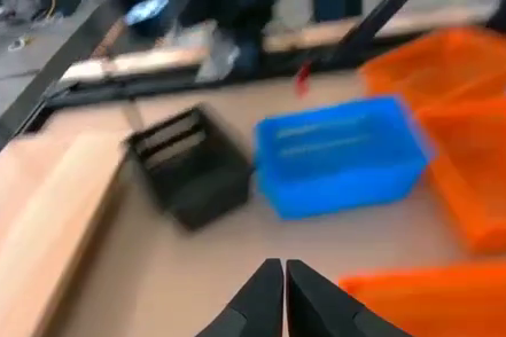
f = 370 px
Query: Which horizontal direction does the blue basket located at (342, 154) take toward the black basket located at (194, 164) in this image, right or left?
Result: left
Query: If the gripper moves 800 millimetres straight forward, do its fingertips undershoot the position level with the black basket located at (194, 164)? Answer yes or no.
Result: no
